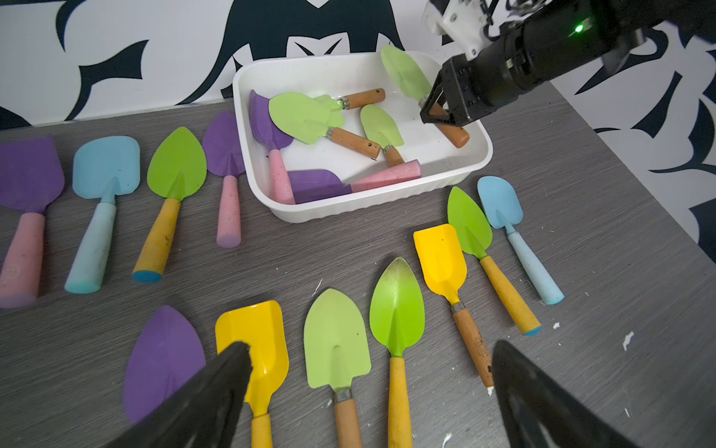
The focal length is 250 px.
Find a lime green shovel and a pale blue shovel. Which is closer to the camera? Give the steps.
Lime green shovel: pixel (334, 329), depth ≈ 29.8 cm
Pale blue shovel: pixel (498, 196), depth ≈ 42.6 cm
Comparison: 29.8 < 42.6
Closer: lime green shovel
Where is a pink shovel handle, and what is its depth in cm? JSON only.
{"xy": [229, 215], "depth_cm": 30.8}
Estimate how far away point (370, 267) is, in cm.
34.2
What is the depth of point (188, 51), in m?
0.381
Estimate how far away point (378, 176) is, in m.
0.346
